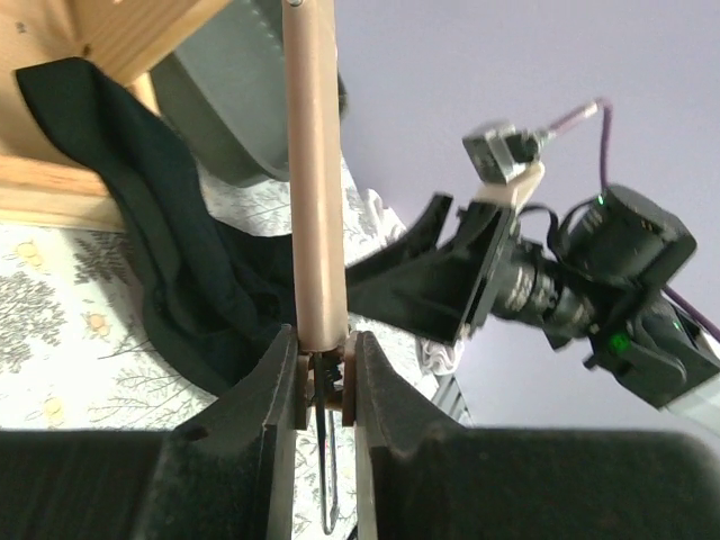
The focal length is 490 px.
Next: depth of the point at (x=344, y=73) minus depth of the point at (x=611, y=189). No need to be exact.
Answer:
About 482 mm further away.
Is the point at (x=99, y=119) farther from the camera than the point at (x=255, y=352), or is it the other way around?
Answer:
That's the point at (x=255, y=352).
Is the point at (x=45, y=78) more distant from the camera than 400 mm?
Answer:
No.
Give me the depth of the point at (x=474, y=344). No need to be exact.
Answer:
Approximately 837 mm.
Taking depth into account, what's the distance between the point at (x=474, y=344) and the point at (x=99, y=119)? No need to be exact.
Answer:
About 688 mm.
how far is the point at (x=538, y=405) from the point at (x=611, y=189) in real life
No need to be exact.
Answer:
It comes to 568 mm.
Compute the norm of the vector from the point at (x=344, y=73) to the point at (x=45, y=78). No need to be exact.
Answer:
I'd say 613 mm.
From the camera, how far is the point at (x=538, y=405)? No need to be exact.
Answer:
I'd estimate 816 mm.
